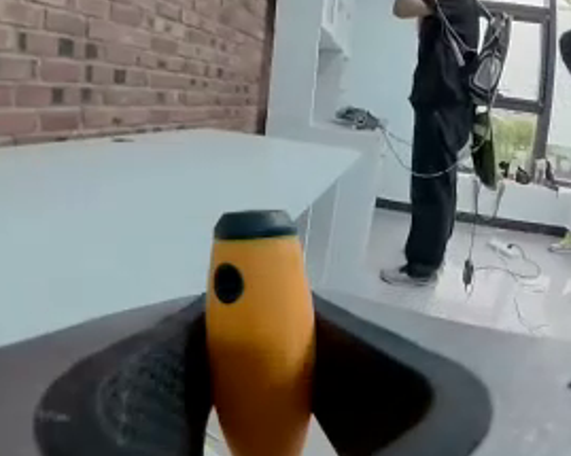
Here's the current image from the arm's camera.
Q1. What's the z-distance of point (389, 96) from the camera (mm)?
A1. The depth is 2558 millimetres.

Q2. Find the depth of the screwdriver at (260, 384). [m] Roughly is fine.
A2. Its depth is about 0.08 metres.

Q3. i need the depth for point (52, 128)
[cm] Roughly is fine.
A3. That's 63 centimetres.

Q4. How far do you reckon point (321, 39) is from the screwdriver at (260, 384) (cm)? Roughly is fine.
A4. Roughly 197 centimetres in a straight line.

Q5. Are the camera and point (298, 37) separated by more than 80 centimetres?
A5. yep

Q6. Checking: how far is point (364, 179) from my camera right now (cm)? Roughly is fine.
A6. The depth is 160 centimetres.

